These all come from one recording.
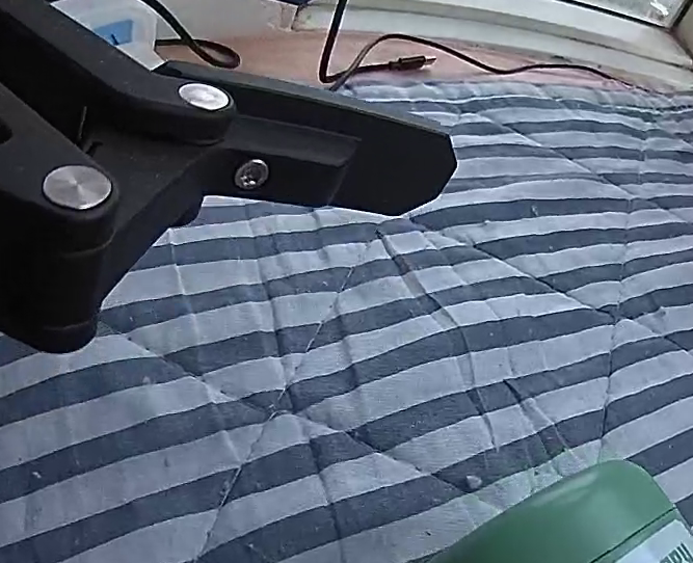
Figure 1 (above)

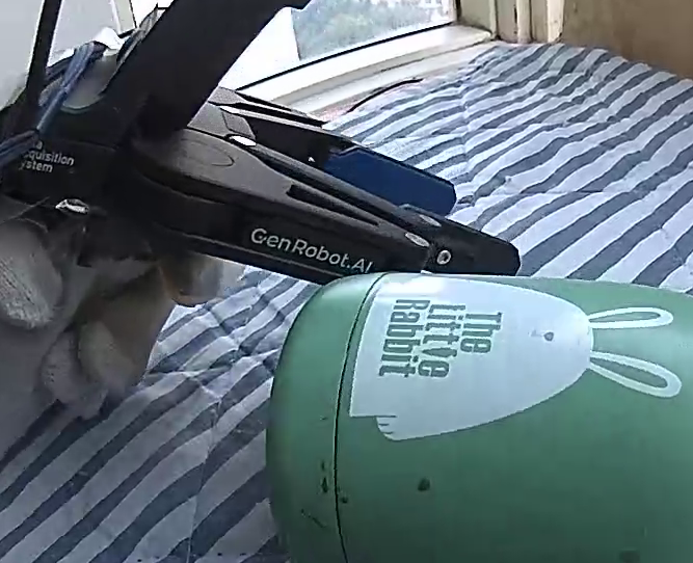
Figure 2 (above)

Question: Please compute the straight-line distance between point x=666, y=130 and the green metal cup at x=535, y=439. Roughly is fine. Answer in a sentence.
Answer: The distance separating point x=666, y=130 and the green metal cup at x=535, y=439 is roughly 32 centimetres.

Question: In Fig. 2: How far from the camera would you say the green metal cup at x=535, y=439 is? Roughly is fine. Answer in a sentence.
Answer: Along the camera's viewing axis, the green metal cup at x=535, y=439 is 10 centimetres out.

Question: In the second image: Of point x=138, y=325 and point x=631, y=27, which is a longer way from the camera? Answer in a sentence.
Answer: In terms of distance to the camera, between point x=138, y=325 and point x=631, y=27 the larger belongs to point x=631, y=27.

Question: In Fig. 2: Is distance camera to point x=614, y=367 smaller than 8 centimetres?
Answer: nope

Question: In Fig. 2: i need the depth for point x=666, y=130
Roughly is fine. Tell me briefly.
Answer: The camera is separated from point x=666, y=130 by 36 centimetres.

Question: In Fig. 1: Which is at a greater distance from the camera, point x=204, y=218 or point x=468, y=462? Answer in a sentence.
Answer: Checking point x=204, y=218 against point x=468, y=462, the farther from the camera turns out to be point x=204, y=218.

